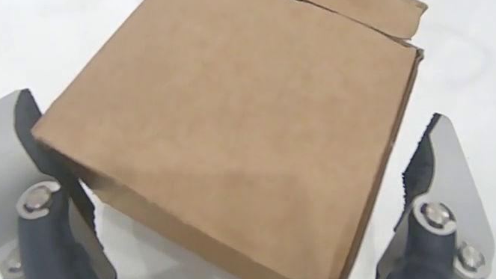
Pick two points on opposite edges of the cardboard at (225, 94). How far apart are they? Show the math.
Real size ~ 8.5 cm
Opposite edges: (106, 42), (385, 165)
Apparent size = sqrt((385 - 106)**2 + (165 - 42)**2) = 305 px
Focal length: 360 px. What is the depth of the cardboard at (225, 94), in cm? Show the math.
Depth = focal length * real size / apparent size = 360 * 8.5 / 305 = 10.0 cm
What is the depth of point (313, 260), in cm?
8.2
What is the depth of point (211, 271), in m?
0.151
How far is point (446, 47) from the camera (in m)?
0.223
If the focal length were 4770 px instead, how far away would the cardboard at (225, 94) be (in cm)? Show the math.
Depth = focal length * real size / apparent size = 4770 * 8.5 / 305 = 132.9 cm
